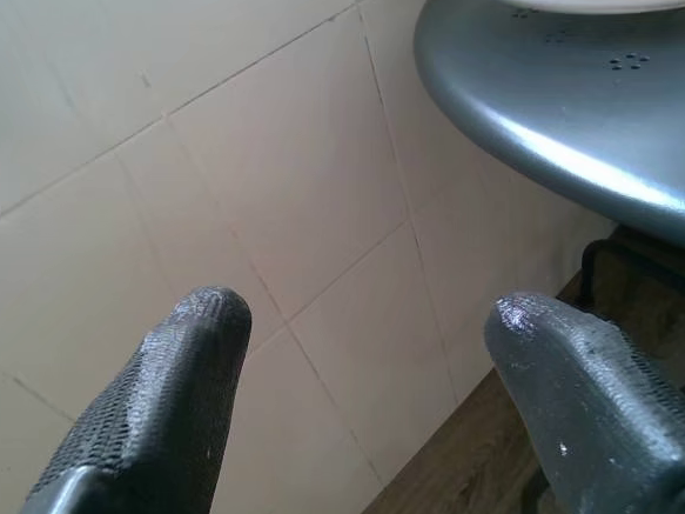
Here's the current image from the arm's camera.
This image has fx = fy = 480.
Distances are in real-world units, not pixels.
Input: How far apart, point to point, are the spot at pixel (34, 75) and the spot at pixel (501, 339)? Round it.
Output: ~31 cm
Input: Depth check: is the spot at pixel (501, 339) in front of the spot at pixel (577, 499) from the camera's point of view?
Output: no
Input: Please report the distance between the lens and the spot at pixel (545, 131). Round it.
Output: ~21 cm
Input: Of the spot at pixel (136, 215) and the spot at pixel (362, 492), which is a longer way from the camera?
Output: the spot at pixel (362, 492)
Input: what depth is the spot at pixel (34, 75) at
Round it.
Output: ~28 cm
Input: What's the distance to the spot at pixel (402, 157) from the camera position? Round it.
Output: ~52 cm
